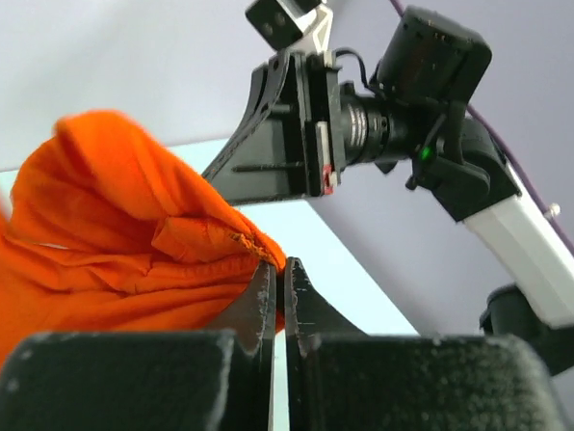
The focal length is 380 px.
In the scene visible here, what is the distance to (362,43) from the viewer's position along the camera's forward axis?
848 mm

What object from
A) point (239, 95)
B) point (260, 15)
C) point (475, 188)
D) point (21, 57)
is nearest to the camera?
point (260, 15)

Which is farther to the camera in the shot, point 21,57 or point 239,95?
point 239,95

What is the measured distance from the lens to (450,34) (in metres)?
0.270

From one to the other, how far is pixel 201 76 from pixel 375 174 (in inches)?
17.99

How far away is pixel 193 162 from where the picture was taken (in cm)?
91.4

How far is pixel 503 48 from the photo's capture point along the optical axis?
673 mm

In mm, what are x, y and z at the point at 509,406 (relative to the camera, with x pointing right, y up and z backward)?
(18, -16, -30)

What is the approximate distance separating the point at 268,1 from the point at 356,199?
73.7 centimetres

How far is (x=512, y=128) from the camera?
0.697 meters

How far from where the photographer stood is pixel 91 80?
0.631 meters

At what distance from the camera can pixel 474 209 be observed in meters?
0.364

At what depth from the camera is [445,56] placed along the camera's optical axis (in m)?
0.279

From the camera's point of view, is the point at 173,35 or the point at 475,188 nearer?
the point at 475,188

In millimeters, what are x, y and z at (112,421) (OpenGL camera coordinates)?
(-14, -16, -30)

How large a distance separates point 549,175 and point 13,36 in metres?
0.879

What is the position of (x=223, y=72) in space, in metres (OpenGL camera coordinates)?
(-0.141, 0.319, -0.838)

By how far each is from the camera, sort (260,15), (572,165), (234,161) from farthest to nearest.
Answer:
(572,165) → (260,15) → (234,161)

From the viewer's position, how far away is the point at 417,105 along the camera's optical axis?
0.304m

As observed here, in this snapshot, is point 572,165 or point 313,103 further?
point 572,165

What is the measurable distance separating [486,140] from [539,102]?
0.436 m

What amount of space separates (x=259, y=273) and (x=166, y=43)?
2.204 ft

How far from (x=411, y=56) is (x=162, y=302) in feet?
0.815
